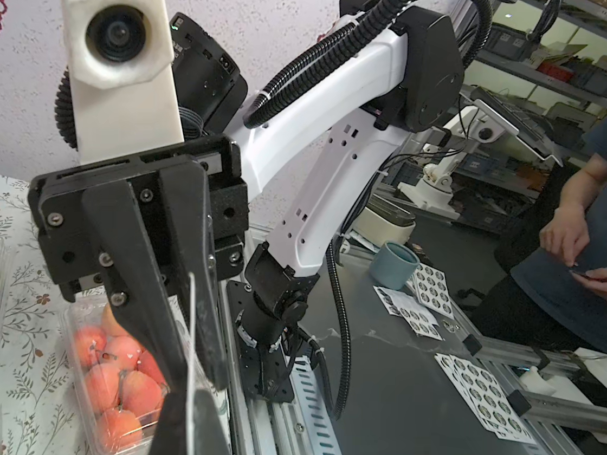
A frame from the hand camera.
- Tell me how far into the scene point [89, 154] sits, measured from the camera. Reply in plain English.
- Roughly 13.7 cm.
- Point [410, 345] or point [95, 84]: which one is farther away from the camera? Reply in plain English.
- I'd go with point [410, 345].
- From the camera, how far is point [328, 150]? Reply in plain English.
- Point [328, 150] sits about 41.9 cm away.
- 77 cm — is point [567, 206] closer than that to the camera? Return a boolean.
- False
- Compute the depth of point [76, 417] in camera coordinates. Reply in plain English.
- That's 34.2 cm.
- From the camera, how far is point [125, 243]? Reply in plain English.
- Roughly 12.1 cm.
